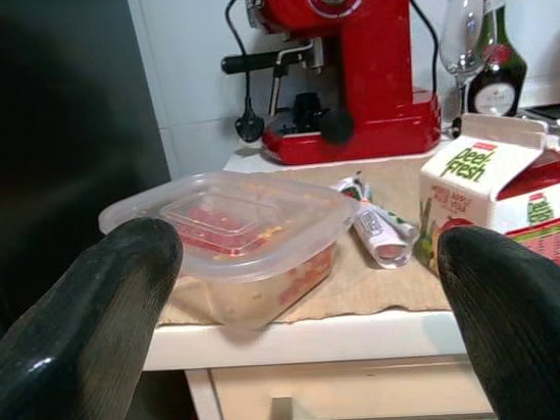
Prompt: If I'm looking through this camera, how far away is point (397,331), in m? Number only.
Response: 0.275

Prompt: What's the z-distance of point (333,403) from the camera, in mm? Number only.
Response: 322

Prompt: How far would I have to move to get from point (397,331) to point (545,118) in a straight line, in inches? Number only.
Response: 20.3

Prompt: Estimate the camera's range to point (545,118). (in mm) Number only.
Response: 620

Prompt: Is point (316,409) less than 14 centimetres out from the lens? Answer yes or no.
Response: no

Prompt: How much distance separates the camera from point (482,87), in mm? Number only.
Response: 636

